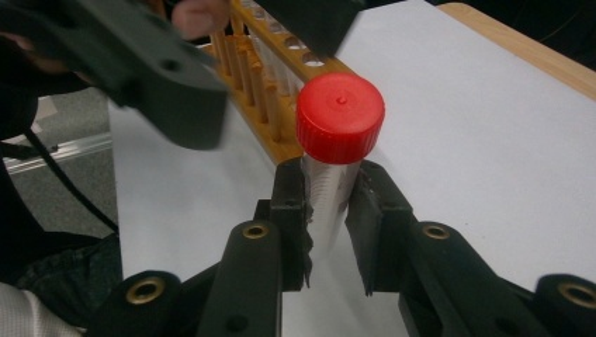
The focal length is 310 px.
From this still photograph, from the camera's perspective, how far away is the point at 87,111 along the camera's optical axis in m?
1.35

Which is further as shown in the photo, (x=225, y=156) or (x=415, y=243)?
(x=225, y=156)

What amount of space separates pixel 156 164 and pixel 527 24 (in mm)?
1541

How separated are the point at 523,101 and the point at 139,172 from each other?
41.3 cm

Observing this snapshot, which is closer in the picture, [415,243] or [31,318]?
[415,243]

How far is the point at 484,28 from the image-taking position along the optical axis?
0.49m

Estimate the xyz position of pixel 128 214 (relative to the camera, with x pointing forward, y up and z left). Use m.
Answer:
(0.253, -0.038, 0.140)

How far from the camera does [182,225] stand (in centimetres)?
24.6

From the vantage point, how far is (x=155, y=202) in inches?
10.23

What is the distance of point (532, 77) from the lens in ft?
1.22

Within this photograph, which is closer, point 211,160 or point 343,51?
point 211,160

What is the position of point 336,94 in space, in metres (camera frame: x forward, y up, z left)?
(0.061, 0.015, -0.008)

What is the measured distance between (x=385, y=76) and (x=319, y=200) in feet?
1.08

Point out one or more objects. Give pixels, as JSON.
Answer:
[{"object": "clear tube", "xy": [331, 190]}]

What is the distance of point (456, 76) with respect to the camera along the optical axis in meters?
0.37

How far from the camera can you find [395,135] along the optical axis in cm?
31.0

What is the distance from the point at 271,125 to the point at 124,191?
142mm

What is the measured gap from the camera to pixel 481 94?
0.35m
